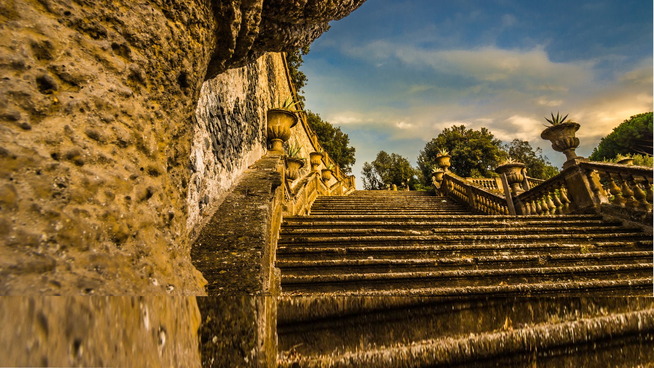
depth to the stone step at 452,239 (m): 4.28
